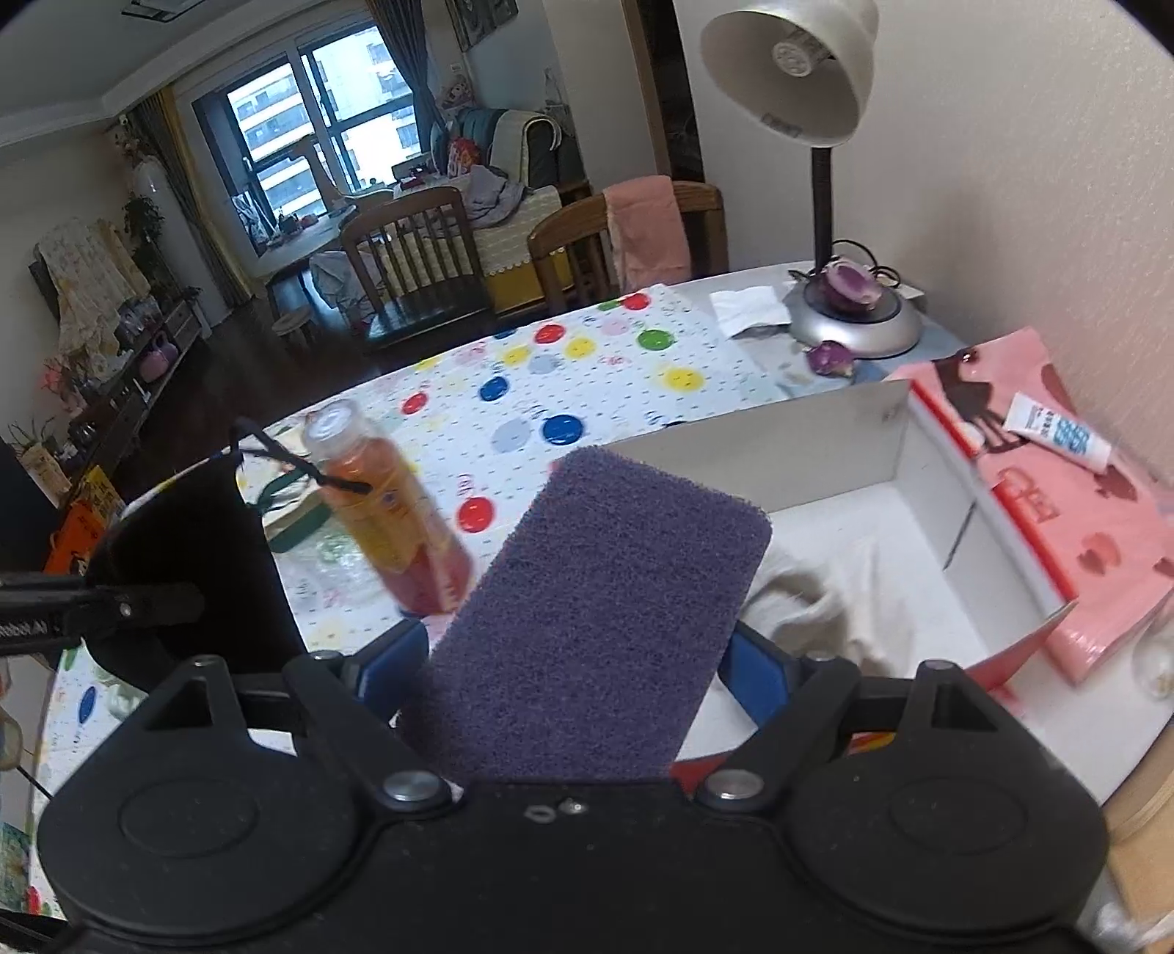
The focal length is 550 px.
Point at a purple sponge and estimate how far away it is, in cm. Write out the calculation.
Location: (594, 617)
Edge pixels: (479, 582), (706, 691)
Size in pixels = √((706 − 479)² + (691 − 582)²) = 252 px
True size ≈ 6.4 cm
Distance from the camera = focal length × true size / size in pixels = 550 × 6.4 / 252 = 14.0 cm
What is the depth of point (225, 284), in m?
3.659
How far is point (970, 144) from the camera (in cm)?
38.7
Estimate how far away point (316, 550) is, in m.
0.484
